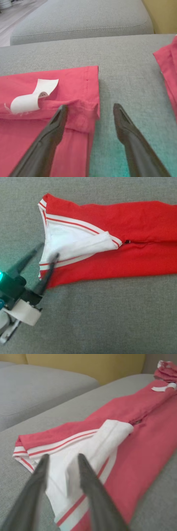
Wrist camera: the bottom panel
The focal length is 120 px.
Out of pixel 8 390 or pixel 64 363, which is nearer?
pixel 8 390

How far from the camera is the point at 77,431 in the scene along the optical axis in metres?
0.203

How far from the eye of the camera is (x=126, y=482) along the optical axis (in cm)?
14.8

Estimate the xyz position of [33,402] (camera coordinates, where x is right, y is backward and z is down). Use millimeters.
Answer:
(-217, -449, -161)

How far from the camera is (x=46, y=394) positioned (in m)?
0.490

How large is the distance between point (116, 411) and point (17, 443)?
192 mm

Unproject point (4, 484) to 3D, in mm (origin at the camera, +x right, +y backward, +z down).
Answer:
(-117, -146, 59)

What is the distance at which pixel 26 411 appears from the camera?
0.425 meters

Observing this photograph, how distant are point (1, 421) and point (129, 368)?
709 millimetres

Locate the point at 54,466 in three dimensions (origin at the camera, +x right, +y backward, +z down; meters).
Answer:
(-0.045, -0.154, 0.033)

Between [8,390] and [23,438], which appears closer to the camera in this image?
[23,438]

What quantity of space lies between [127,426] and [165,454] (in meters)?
0.063

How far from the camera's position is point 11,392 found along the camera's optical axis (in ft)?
1.600

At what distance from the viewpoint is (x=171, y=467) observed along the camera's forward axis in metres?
0.184

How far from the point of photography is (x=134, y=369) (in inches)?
30.09

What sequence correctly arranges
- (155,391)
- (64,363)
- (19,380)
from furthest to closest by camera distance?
(64,363)
(19,380)
(155,391)

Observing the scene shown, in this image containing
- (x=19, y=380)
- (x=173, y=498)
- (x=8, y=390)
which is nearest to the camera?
(x=173, y=498)

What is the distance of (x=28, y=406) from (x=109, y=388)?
29.8 centimetres

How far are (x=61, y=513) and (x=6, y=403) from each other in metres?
0.494

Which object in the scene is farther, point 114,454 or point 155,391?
point 155,391

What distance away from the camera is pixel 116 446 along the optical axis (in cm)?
16.5

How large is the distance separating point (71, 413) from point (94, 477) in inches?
9.43

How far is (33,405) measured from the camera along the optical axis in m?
0.443
